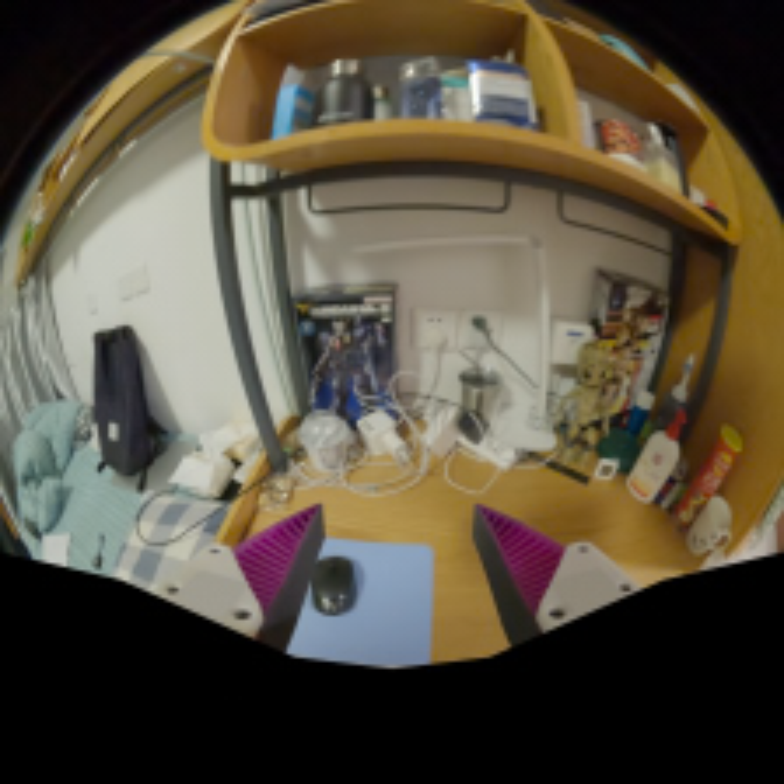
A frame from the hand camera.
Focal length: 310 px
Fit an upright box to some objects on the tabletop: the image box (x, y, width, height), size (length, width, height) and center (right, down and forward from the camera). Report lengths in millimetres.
1. white power adapter: [357, 410, 53, 56], [111, 58, 64], [-9, 95, 605] mm

